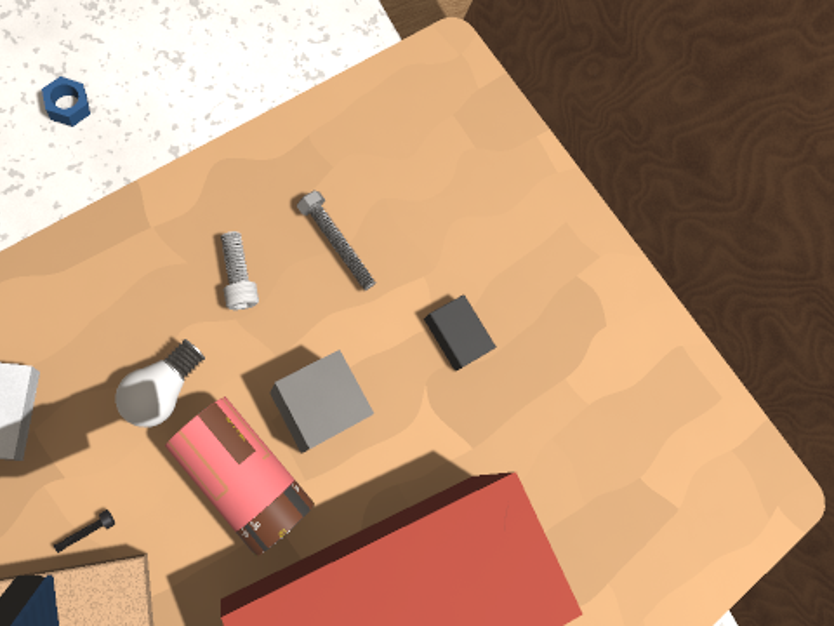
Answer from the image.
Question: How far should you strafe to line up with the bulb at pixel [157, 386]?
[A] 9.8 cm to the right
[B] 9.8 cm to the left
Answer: [B] 9.8 cm to the left

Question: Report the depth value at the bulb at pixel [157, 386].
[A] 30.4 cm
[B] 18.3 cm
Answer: [A] 30.4 cm

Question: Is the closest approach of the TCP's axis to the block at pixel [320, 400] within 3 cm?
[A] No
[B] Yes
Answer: [A] No

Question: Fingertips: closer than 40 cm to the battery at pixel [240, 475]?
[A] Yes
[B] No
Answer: [A] Yes

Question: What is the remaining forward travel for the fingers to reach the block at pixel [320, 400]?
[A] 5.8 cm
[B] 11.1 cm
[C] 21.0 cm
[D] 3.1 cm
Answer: [C] 21.0 cm

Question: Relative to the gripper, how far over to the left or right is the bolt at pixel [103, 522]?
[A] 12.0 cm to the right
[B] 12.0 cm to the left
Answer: [B] 12.0 cm to the left

